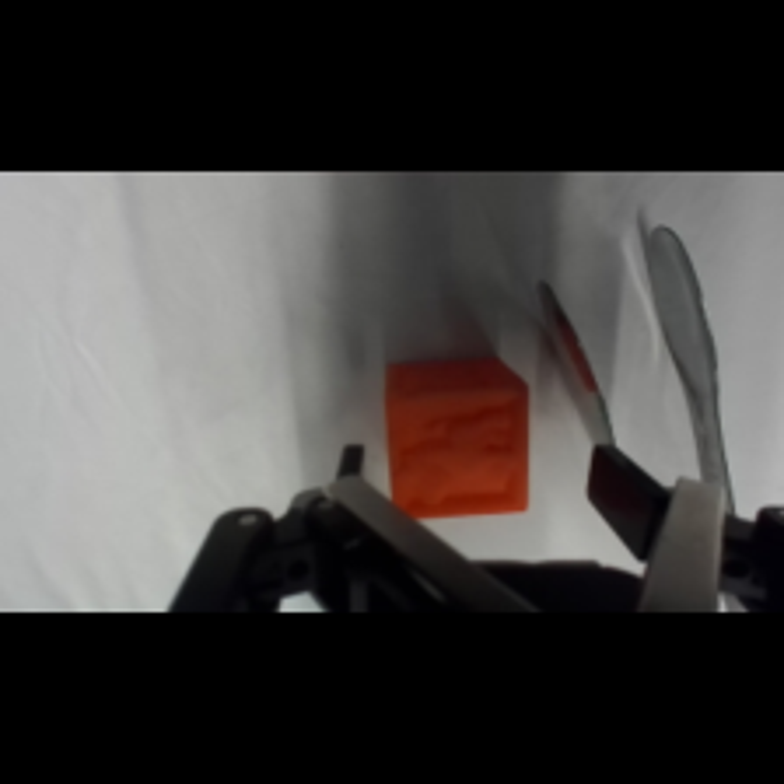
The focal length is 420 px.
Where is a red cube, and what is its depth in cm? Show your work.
Location: (456, 435)
Edges: (390, 437), (526, 437)
Size in the image = 526 − 390 = 136 px
Actual size ≈ 5.4 cm
Distance from the camera = focal length × actual size ÷ size in the image = 420 × 5.4 ÷ 136 = 16.7 cm
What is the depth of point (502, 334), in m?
0.207
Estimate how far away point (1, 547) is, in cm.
23.3
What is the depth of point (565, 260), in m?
0.200
